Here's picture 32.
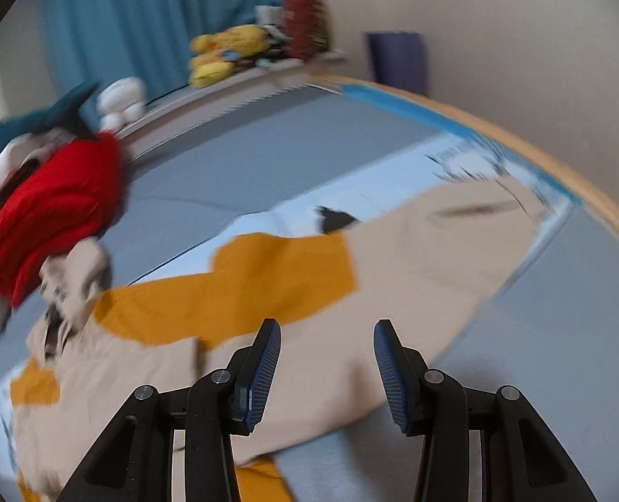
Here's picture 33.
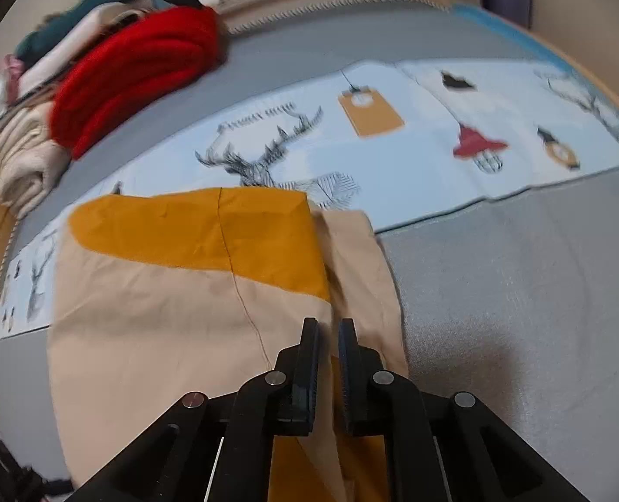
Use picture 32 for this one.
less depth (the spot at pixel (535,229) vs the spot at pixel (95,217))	The spot at pixel (535,229).
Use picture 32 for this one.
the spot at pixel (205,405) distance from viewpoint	6.3 centimetres.
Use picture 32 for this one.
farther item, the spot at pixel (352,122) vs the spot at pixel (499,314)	The spot at pixel (352,122).
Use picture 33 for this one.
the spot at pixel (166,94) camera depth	55.4 centimetres.
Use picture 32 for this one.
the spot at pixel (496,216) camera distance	30.8 centimetres.
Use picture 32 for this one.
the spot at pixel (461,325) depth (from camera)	22.7 centimetres.
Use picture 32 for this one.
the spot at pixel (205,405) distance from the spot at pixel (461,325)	24.4 centimetres.
